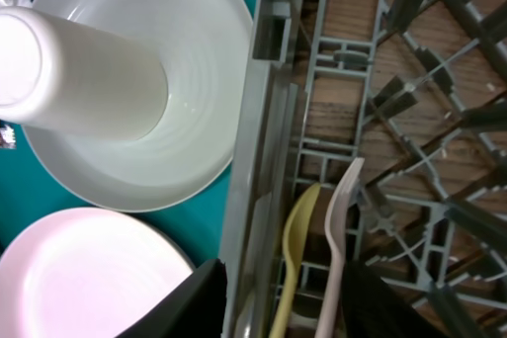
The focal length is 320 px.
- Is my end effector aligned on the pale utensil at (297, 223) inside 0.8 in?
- No
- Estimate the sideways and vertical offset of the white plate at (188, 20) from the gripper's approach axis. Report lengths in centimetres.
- To line the gripper up with the white plate at (188, 20) in its own frame, it should move 6.8 cm left and 6.7 cm up.
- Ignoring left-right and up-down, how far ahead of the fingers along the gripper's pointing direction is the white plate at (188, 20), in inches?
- About 6.8 in, forward only.
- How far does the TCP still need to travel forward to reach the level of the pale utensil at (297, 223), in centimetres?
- Something like 8.6 cm.
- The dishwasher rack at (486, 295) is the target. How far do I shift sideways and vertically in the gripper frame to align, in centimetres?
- Move the gripper 12.3 cm right and 8.3 cm down.
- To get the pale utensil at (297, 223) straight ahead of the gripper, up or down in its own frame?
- In the tool frame, the vertical direction toward the pale utensil at (297, 223) is down.
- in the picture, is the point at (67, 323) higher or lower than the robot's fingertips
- In the picture, the point at (67, 323) appears lower than the robot's fingertips.
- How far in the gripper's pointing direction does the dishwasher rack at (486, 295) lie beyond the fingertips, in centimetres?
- About 6.9 cm along the axis.
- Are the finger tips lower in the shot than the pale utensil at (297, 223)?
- Yes.
